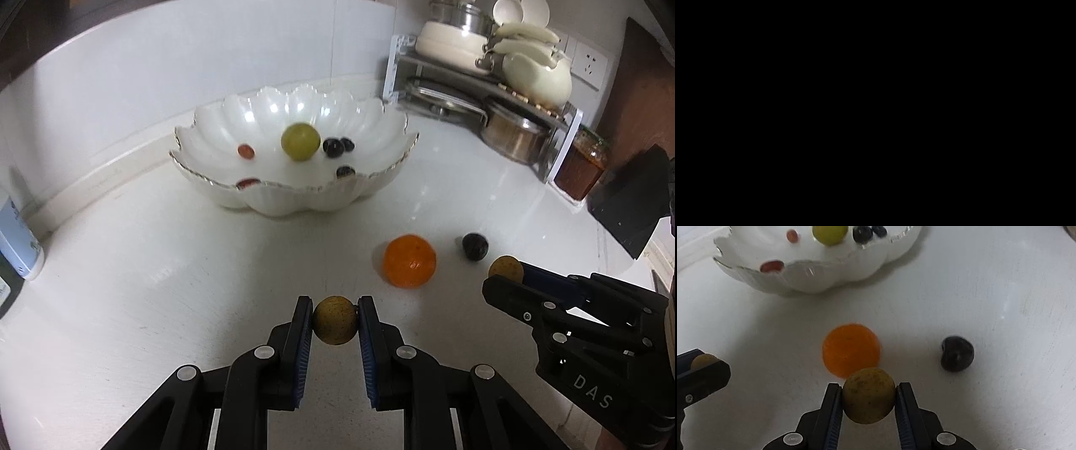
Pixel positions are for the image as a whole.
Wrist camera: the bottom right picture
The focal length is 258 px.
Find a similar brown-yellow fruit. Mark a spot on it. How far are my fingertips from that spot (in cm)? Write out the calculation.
Where the fingertips would meet: at (870, 391), depth ≈ 12.9 cm
Similar brown-yellow fruit: at (869, 395), depth ≈ 10.9 cm
Forward = object depth - fingertip depth = 10.9 - 12.9 = -2.0 cm
Right of the fingertips ≈ -0.1 cm
Down from the fingertips ≈ -0.4 cm
Straight-line distance = √(forward² + right² + down²) = √((-2.0)² + (-0.1)² + (-0.4)²) = 2.0 cm
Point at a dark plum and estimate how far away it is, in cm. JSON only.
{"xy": [956, 353], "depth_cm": 18.3}
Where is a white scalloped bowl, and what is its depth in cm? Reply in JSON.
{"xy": [823, 278], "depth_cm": 23.3}
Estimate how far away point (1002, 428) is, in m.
0.156
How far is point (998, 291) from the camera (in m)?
0.250
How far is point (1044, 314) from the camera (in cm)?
21.9
